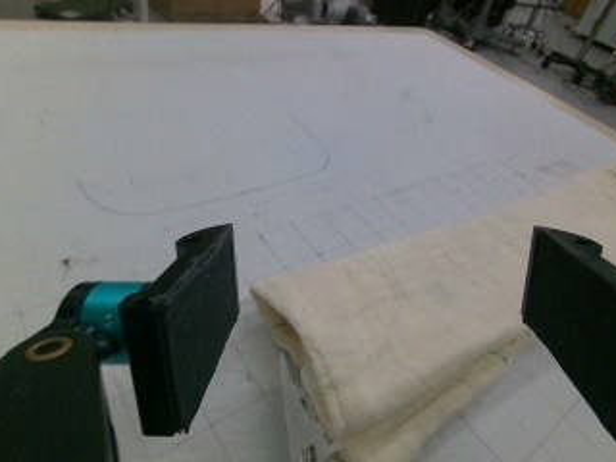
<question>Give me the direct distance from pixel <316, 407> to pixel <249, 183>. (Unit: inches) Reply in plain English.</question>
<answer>It's about 5.6 inches.</answer>
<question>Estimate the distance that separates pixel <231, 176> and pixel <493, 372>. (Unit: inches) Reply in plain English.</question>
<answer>Around 6.6 inches, point to point.</answer>
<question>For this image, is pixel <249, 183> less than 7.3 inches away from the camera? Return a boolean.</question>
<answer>False</answer>
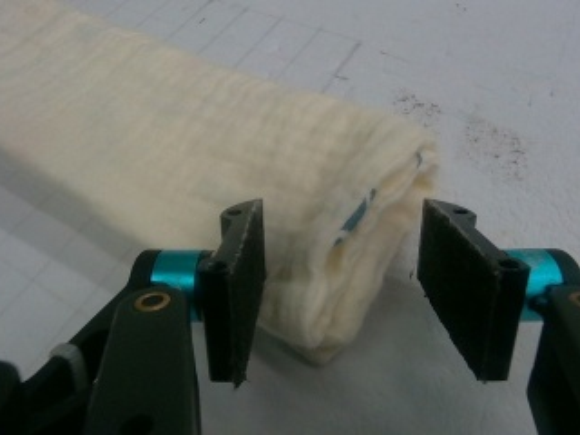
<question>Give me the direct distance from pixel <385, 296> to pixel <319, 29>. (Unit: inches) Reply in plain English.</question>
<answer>It's about 4.8 inches.</answer>
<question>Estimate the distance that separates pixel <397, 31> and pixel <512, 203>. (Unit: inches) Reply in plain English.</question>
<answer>Around 3.6 inches, point to point.</answer>
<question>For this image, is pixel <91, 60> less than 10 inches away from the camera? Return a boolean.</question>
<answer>True</answer>
